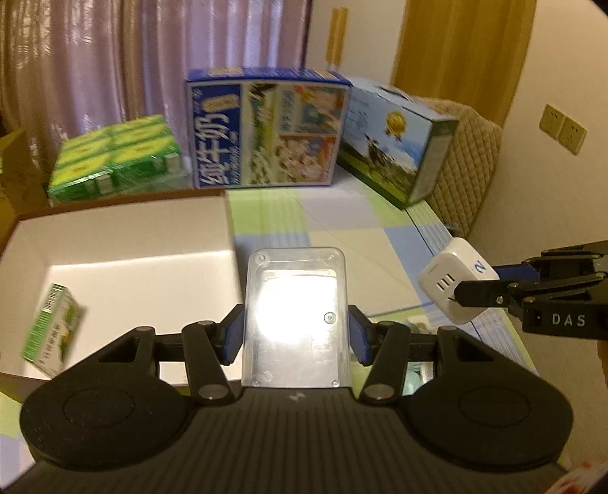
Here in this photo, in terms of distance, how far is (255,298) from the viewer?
0.465 feet

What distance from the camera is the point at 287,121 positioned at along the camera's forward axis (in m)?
0.47

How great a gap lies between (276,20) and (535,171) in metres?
1.28

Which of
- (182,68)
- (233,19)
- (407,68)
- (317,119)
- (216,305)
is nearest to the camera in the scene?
(216,305)

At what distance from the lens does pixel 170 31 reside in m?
0.96

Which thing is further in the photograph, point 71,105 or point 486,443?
point 71,105

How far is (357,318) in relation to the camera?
12.6cm

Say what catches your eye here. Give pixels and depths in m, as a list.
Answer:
- blue milk carton box [265,129]: 0.474 m
- open cardboard box [125,228]: 0.350 m
- green shrink-wrapped pack [113,156]: 0.433 m
- cow-print box [395,144]: 0.510 m
- adapter [452,283]: 0.185 m
- checked cloth [334,224]: 0.509 m

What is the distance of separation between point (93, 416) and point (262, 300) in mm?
104

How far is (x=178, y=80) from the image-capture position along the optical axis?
3.859 ft

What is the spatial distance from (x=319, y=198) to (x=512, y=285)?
447mm

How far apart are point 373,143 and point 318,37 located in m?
0.81

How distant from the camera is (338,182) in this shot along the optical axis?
24.17 inches

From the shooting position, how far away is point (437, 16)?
1.532ft

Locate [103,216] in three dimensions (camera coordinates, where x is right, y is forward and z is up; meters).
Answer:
(-0.268, 0.325, 0.035)

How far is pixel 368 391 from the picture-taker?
60 mm

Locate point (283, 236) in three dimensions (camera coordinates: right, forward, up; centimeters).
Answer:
(-2.2, 47.3, 0.8)

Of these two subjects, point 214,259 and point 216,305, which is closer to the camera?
point 216,305
